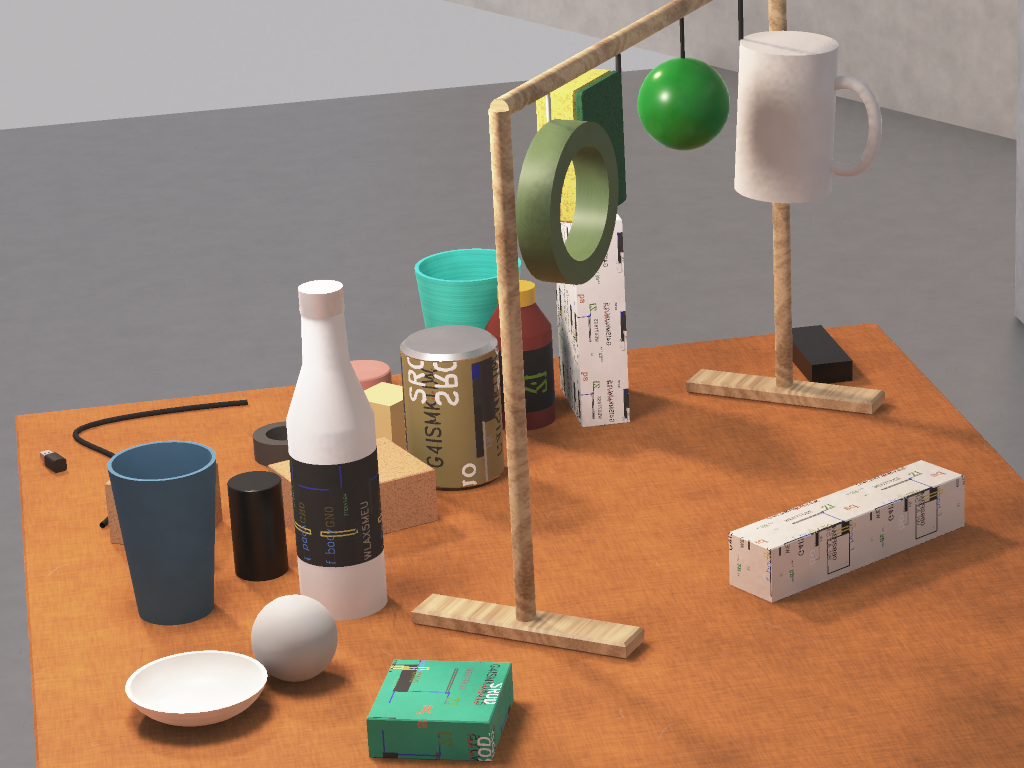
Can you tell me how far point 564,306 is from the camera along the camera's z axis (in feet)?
7.700

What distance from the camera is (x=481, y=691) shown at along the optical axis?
1827 mm

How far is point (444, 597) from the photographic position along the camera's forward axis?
6.563 feet

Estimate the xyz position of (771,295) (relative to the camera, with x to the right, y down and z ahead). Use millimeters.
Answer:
(469, -160, 5276)

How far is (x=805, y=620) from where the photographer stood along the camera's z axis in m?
1.965

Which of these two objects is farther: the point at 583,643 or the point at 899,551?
the point at 899,551

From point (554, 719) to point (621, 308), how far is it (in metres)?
0.528

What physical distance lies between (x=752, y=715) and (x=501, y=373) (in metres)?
0.545

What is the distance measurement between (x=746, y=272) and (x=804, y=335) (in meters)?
2.968

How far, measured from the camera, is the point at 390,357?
16.613 ft

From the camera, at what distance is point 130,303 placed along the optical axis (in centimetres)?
541.6

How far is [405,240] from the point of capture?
224.43 inches

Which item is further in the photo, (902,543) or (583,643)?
(902,543)

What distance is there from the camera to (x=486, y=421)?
7.217ft

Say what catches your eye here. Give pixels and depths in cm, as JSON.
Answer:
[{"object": "bowl", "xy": [196, 687], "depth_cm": 190.5}, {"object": "plug", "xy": [53, 461], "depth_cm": 228.4}]

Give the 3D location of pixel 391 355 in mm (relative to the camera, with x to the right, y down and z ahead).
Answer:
(-209, -49, 5073)

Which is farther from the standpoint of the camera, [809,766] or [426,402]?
[426,402]

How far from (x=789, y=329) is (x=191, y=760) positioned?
72.4 cm
